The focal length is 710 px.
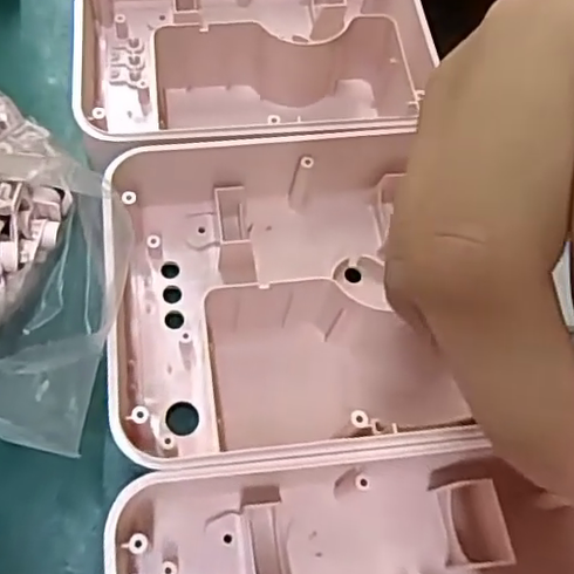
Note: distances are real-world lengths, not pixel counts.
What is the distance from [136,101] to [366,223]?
0.10m

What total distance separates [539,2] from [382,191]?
15.8 centimetres

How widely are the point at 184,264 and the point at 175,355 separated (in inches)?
1.28

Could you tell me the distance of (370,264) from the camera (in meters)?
0.25

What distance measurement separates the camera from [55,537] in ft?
0.71

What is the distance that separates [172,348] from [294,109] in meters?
0.11

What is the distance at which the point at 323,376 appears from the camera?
24.0 cm

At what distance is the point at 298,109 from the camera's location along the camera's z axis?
0.28 m

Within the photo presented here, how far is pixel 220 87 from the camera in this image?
10.78 inches

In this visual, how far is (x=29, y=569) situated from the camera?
215 mm

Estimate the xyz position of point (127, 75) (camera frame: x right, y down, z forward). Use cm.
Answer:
(-6.4, -8.5, 26.9)

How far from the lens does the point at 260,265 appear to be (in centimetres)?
25.0

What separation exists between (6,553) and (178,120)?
158mm

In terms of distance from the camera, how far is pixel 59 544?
21.6 centimetres

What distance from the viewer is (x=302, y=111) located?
0.28 meters

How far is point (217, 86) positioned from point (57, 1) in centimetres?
8.4

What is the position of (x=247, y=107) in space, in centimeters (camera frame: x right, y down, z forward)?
(-1.6, -7.2, 27.4)

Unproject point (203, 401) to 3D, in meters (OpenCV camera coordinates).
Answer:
(-0.028, 0.035, 0.230)
